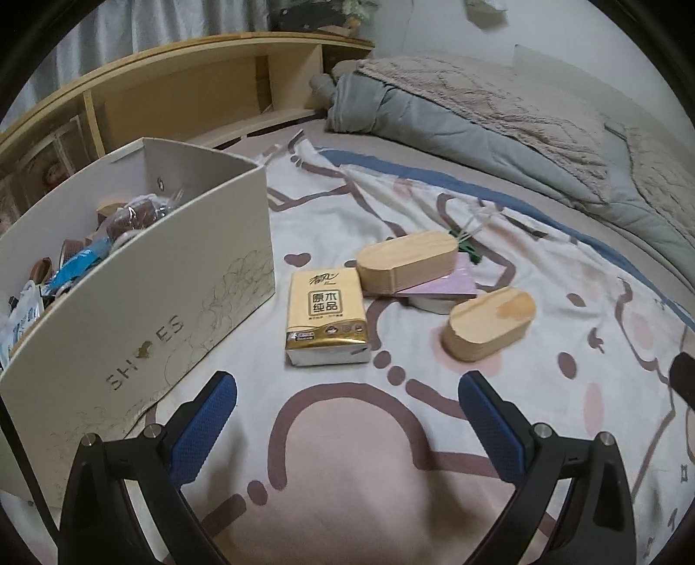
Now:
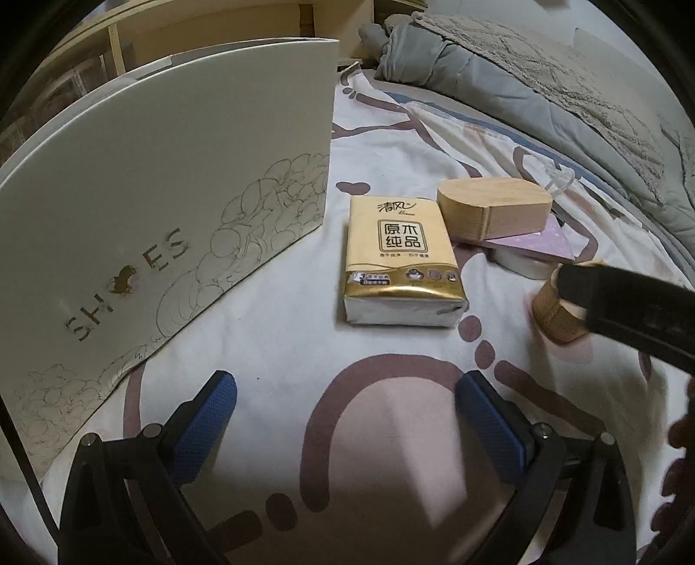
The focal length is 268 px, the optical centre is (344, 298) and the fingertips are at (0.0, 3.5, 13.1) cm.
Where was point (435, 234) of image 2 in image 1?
[349, 297]
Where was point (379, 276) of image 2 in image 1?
[307, 334]
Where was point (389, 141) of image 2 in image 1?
[328, 208]
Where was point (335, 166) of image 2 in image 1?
[283, 241]
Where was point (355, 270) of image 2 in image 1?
[292, 331]
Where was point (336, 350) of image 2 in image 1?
[285, 384]
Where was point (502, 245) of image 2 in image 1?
[410, 293]
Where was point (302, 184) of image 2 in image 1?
[255, 270]
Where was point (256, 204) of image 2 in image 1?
[223, 291]
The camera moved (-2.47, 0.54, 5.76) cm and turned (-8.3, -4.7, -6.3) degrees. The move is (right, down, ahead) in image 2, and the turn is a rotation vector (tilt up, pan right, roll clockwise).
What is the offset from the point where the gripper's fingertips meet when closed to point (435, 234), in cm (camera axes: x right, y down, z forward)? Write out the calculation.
In image 1: (349, 297)
Lens distortion: too large to triangulate
Estimated depth ≈ 12.3 cm
Right of the camera ≈ 4.4 cm
Down from the camera ≈ -3.1 cm
From the fingertips = (right, down, depth) - fingertips = (4.4, -3.1, 12.3) - (0.0, 3.5, 13.1) = (4.4, -6.6, -0.8) cm
Between the fingers? no
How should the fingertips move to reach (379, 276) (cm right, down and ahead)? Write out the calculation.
In image 1: (307, 334)
Lens distortion: small
Corrected for the turn = (307, 334) rotated by (8.3, 4.7, 6.3) degrees = (328, 292)
Shift in x = 328 - 379 = -51 px
Pixels from centre = 328 - 344 = -16 px
Depth = (focal length × move right - pixels from centre × move ahead) / shift = (268 × (-2.47) - (-16) × 5.76) / (-51) = (-661.96 - (-92.16)) / (-51) = -569.8 / (-51) = 11.2 cm
Right of the camera = (x - centre x) × depth / focal length = (379 - 344) × 11.2 / 268 = 1.5 cm
Down from the camera = (y - centre y) × depth / focal length = (276 - 298) × 11.2 / 268 = -0.9 cm
From the fingertips = (right, down, depth) - fingertips = (1.5, -0.9, 11.2) - (0.0, 3.5, 13.1) = (1.5, -4.4, -1.9) cm
Between the fingers? no
